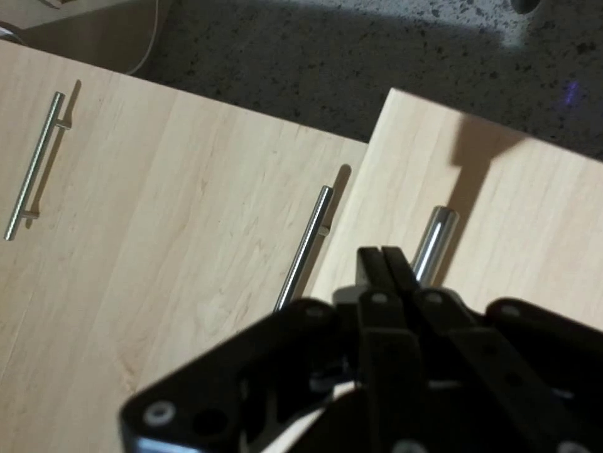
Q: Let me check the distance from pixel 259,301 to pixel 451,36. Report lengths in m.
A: 0.541 metres.
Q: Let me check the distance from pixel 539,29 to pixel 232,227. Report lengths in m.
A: 0.536 metres.
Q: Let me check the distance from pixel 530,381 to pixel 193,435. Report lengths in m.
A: 0.064 metres.
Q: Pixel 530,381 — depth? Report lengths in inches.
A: 3.5 inches.
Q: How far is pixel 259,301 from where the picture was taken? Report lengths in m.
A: 0.433 metres.
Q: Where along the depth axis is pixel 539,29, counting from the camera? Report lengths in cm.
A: 66.4 centimetres.
